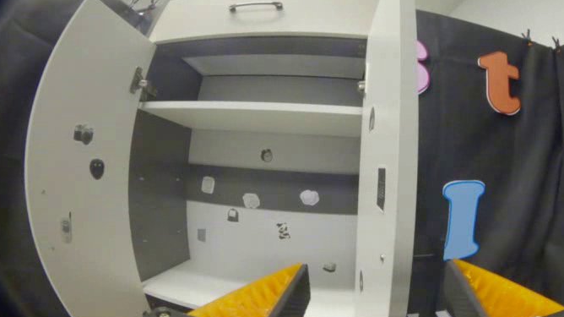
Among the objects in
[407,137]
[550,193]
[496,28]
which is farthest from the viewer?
[496,28]

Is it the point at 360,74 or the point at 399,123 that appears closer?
the point at 399,123

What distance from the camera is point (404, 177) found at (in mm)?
189

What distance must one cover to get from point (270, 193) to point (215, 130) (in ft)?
0.848

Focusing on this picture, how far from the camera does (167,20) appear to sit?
0.537m

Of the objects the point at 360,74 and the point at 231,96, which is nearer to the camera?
the point at 360,74

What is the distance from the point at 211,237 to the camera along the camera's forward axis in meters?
0.771

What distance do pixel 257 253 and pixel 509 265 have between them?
84.9 centimetres

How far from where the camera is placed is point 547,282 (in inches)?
19.77

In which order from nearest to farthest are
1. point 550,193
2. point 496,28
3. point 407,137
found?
point 407,137 < point 550,193 < point 496,28

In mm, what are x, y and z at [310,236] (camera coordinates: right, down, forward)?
(70, 246, 727)

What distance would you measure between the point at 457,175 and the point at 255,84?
689 mm

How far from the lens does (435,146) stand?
0.715m

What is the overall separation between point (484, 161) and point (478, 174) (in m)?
0.056

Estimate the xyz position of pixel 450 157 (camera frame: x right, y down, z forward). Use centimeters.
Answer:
(50.9, -0.1, 70.2)

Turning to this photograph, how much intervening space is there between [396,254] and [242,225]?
24.56 inches

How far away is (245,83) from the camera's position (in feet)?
2.484

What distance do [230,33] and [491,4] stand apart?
159.7cm

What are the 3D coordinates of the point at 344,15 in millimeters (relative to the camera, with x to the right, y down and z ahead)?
(101, -322, 457)

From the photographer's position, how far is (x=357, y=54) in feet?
1.671

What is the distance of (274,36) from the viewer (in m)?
0.486

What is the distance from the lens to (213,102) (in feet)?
1.654

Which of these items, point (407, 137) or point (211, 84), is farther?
point (211, 84)
